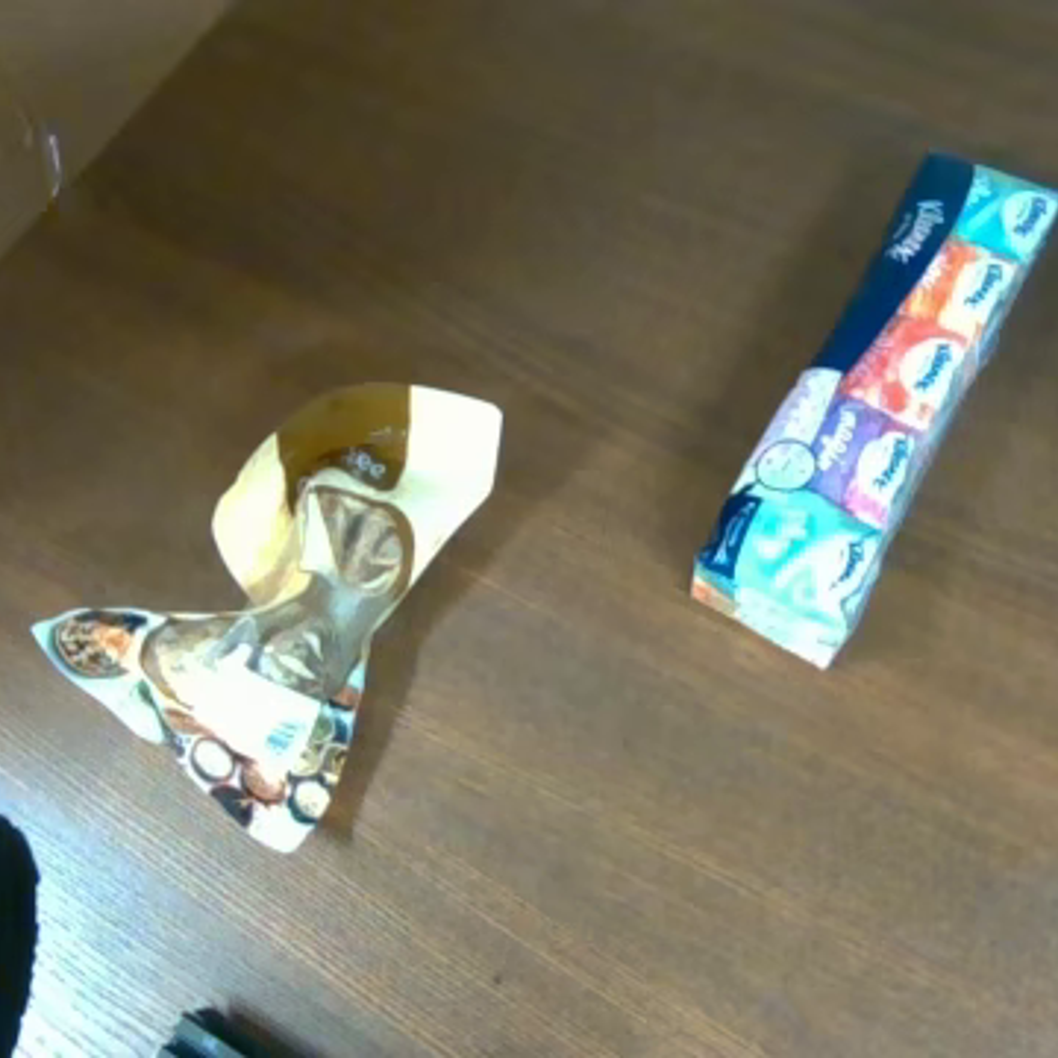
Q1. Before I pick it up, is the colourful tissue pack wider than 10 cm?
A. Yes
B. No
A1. B

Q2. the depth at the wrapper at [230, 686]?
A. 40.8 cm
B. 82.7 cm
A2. A

